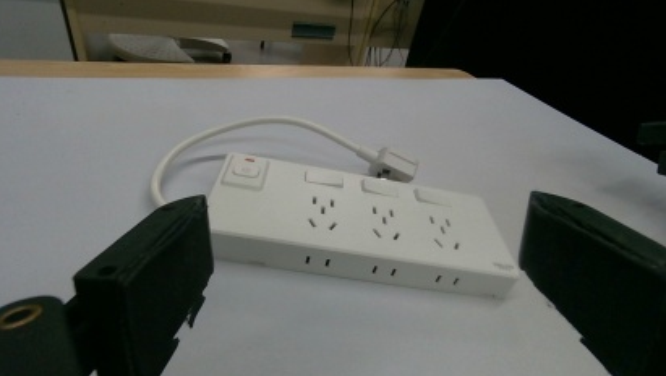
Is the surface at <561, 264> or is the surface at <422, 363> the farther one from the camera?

I think the surface at <422, 363>.

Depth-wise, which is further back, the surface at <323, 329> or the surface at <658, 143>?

The surface at <658, 143> is further away.

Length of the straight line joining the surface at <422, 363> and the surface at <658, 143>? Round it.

About 16 inches.

